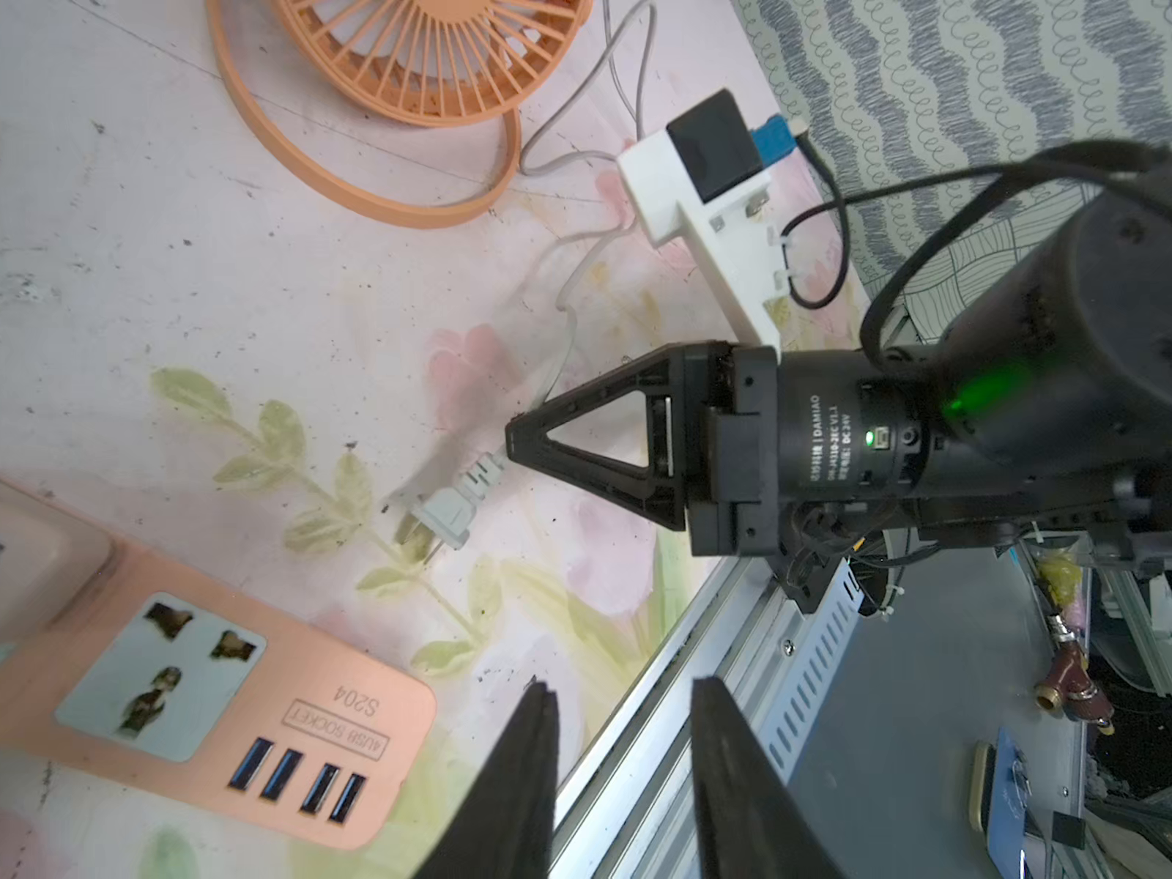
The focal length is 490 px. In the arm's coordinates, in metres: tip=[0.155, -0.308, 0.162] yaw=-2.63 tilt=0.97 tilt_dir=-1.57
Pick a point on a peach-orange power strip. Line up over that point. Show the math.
Peach-orange power strip: at (160, 668)
Going straight down, the gripper lands at: (421, 657)
Error right in the picture ≈ -0.081 m
Error up in the picture ≈ 0.003 m
Picture right, in the arm's axes = (cos(yaw), sin(yaw)) = (cos(-2.63), sin(-2.63)) = (-0.872, -0.490)
Picture up, in the arm's axes = (-sin(yaw), cos(yaw)) = (0.490, -0.872)
Move = error right · picture right + error up · picture up = -0.081 · (-0.872, -0.490) + 0.003 · (0.490, -0.872) = (0.072, 0.037) m
Target = tip + move = (0.155, -0.308) + (0.072, 0.037) = (0.227, -0.271) m
Length of the move = √(0.072² + 0.037²) = 0.081 m
Lined up already (within 0.02 m)? 0.081 ≥ 0.02, so no
